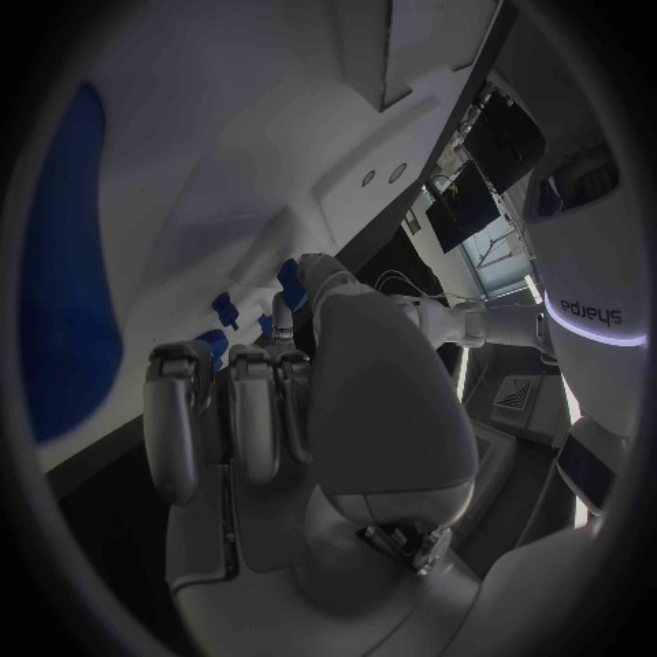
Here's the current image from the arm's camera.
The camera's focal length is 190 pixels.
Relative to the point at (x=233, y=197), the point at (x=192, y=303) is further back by 3 cm.
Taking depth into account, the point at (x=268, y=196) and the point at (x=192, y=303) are 7 cm apart.
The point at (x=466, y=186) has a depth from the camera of 80 cm.
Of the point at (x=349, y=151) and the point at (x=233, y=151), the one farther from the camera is the point at (x=349, y=151).
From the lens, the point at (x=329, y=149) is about 8 cm away.
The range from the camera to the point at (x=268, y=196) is 8 cm.
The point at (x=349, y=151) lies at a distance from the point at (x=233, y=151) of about 7 cm.
